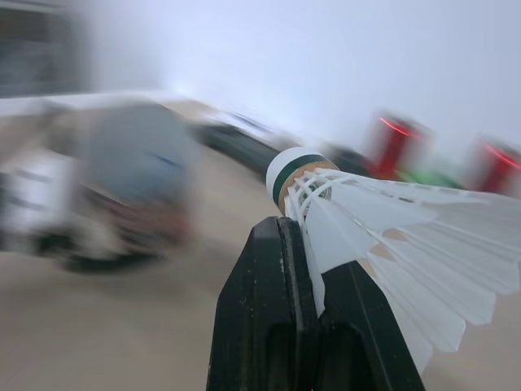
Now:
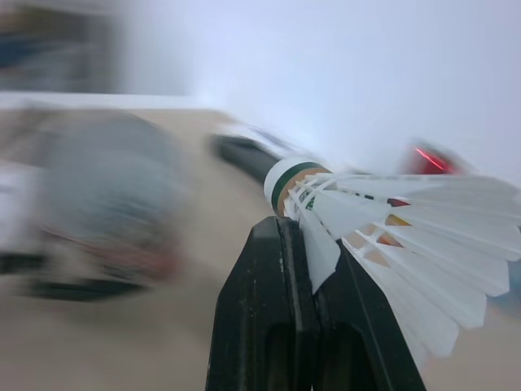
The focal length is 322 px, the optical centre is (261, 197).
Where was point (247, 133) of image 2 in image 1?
[229, 120]
